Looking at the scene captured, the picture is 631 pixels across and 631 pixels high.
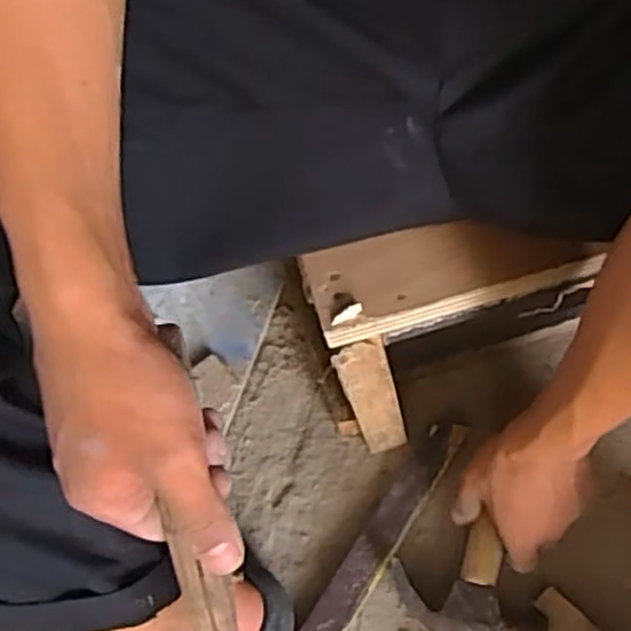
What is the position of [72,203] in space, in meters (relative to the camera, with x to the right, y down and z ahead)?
(-0.089, -0.039, 0.328)

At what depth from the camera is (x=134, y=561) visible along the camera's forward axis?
1.567ft

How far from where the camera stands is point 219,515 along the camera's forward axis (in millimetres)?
336

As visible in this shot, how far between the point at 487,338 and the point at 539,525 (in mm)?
202

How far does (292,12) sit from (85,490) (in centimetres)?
22.4

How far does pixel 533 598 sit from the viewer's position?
1.806 ft

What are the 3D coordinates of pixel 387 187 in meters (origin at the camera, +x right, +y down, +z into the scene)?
(0.039, -0.063, 0.412)

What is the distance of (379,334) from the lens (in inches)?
18.50

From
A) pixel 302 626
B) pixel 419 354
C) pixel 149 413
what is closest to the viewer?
pixel 149 413

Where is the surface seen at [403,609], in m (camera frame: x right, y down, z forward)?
(0.068, 0.230, 0.579)

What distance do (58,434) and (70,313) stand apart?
5.2cm

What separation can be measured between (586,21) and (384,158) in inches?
4.46

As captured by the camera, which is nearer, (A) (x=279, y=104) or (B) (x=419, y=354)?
(A) (x=279, y=104)

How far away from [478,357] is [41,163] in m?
0.414

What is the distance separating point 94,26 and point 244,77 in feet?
0.224

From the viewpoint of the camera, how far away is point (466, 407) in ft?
2.098

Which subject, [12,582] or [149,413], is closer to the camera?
[149,413]

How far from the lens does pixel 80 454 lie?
1.080 ft

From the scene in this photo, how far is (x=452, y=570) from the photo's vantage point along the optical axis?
58.9 cm

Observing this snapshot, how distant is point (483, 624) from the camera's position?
0.532 metres

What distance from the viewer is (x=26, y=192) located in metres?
0.323

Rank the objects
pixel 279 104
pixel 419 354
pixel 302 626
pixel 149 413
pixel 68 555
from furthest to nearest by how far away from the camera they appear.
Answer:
pixel 419 354, pixel 302 626, pixel 68 555, pixel 279 104, pixel 149 413

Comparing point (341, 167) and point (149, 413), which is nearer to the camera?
point (149, 413)
